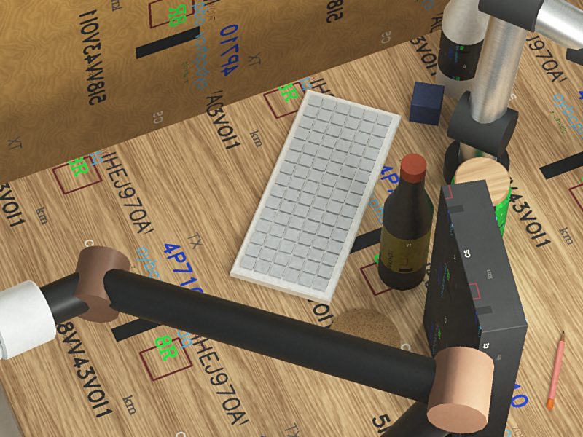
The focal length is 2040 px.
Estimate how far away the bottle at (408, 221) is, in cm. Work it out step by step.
Physical size: about 5.8 cm
Endpoints: (383, 219), (431, 224)
Size in the image = sqrt((431 - 383)^2 + (224 - 219)^2) = 48 px
Depth = focal length * physical size / size in the image = 2040 * 5.8 / 48 = 246.5 cm
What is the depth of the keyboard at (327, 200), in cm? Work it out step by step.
Physical size: about 13.0 cm
Endpoints: (270, 178), (364, 214)
Size in the image = sqrt((364 - 270)^2 + (214 - 178)^2) = 101 px
Depth = focal length * physical size / size in the image = 2040 * 13.0 / 101 = 262.6 cm
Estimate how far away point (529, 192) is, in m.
2.621
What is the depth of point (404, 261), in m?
2.481
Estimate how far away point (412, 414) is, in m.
2.102
